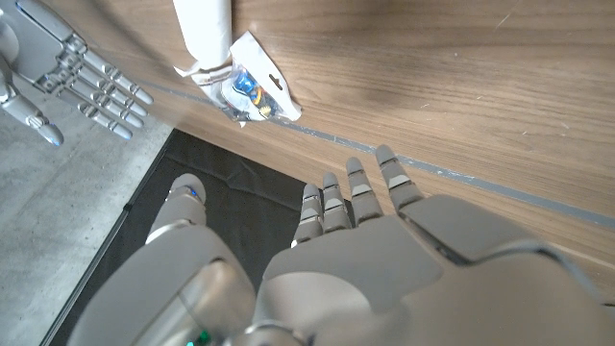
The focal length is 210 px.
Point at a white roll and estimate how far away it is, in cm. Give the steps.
Position in the image: (204, 14)
Opposite edges: (183, 34), (231, 34)
Size in the image = 231 - 183 = 48 px
Real size ≈ 4.6 cm
Depth = focal length × real size / size in the image = 210 × 4.6 / 48 = 20.1 cm
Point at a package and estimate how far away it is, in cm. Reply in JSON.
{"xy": [244, 87], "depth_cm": 26.7}
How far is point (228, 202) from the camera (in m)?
0.67
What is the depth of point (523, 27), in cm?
13.1
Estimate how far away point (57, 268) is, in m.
0.71
